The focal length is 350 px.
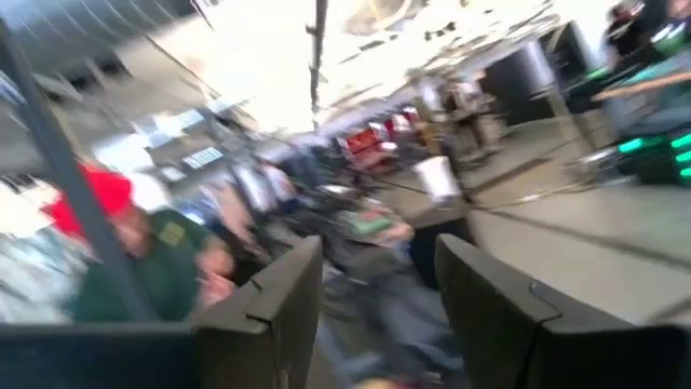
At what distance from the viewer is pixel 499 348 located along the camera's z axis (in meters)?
0.072

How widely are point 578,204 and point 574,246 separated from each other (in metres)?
0.801

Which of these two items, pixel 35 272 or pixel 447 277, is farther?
pixel 35 272

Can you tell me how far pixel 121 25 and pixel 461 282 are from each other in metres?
2.762

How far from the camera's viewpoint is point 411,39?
4.764 meters

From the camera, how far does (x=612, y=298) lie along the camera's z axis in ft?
6.189

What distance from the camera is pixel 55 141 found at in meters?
0.558

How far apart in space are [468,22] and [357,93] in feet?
5.762

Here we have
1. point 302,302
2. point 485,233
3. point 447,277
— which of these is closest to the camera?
point 302,302

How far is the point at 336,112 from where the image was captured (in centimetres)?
486.5

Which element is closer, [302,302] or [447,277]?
[302,302]

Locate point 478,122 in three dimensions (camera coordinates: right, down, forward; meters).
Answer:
(1.978, -1.009, 5.116)

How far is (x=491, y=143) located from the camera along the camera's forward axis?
5188 mm

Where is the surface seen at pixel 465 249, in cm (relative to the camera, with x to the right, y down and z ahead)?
(3.1, 1.5, 8.9)

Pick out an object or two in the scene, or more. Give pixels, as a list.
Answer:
- red cap (103, 195)

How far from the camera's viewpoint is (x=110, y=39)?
225.8 cm

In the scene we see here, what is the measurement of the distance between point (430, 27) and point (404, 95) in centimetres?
95.3

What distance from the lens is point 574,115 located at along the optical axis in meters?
3.621
